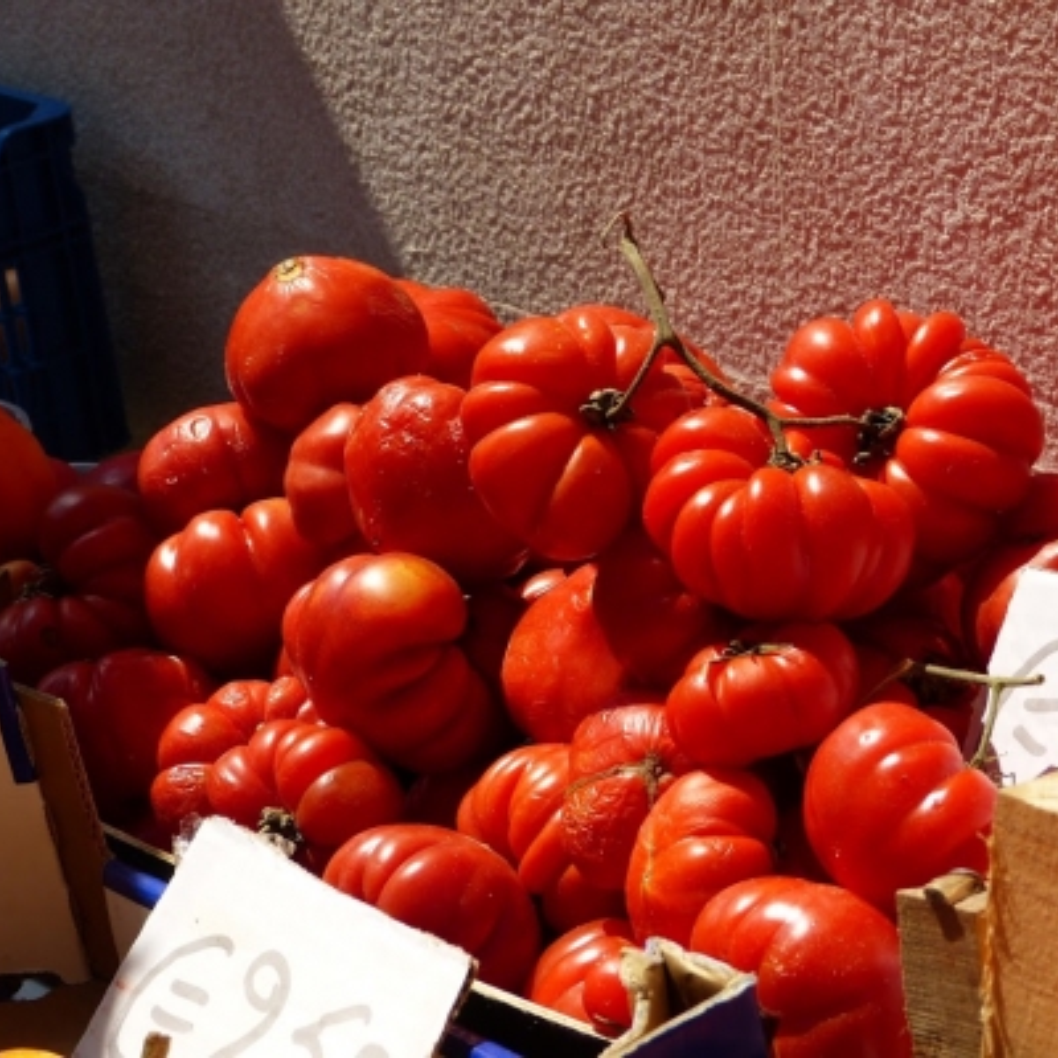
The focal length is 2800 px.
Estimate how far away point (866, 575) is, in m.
1.01
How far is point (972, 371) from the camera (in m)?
1.05
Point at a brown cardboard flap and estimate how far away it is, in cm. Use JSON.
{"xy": [72, 821], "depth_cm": 108.8}
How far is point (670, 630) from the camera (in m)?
1.04
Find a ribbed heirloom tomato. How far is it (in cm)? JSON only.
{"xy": [921, 419], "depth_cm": 105.1}
